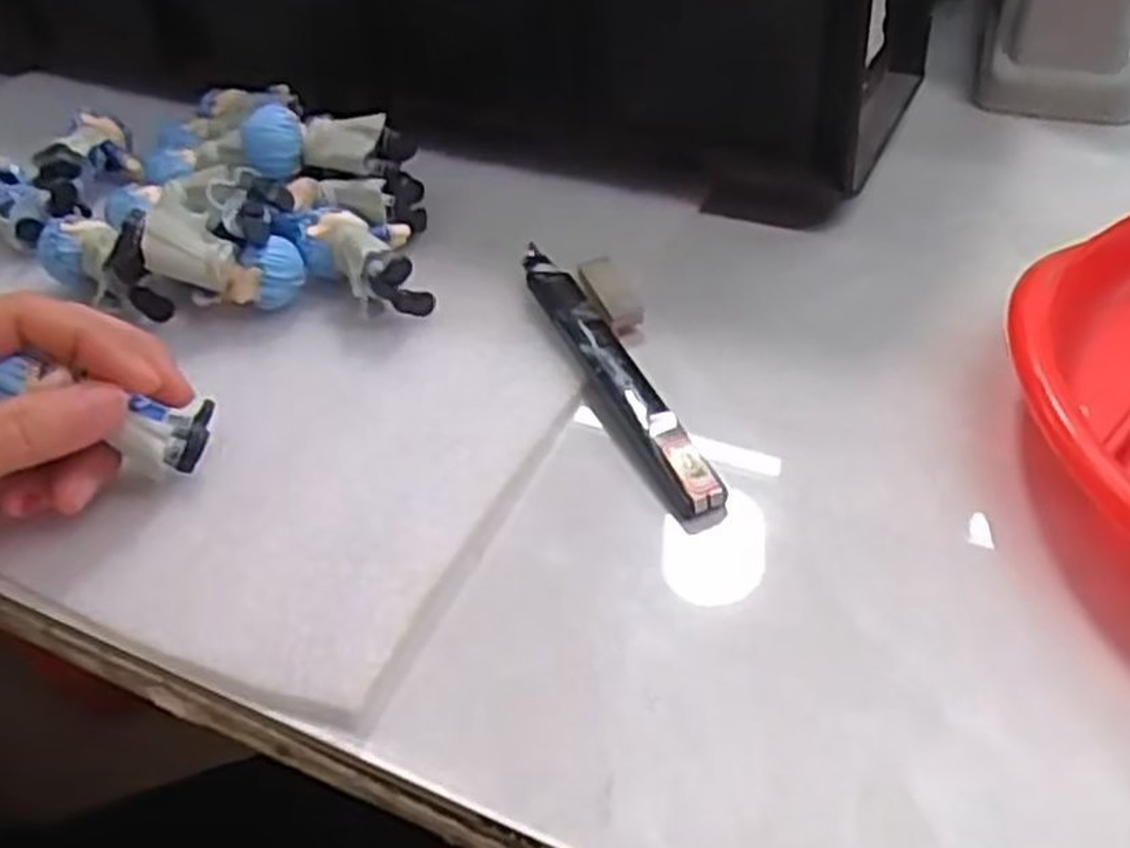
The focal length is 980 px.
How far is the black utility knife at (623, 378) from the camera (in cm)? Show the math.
Edges: (525, 251), (717, 519)
True size parallel to the image plane ≈ 11.1 cm
Size in the image = √((717 − 525)² + (519 − 251)²) = 330 px
Depth = focal length × true size ÷ size in the image = 980 × 11.1 ÷ 330 = 33.0 cm
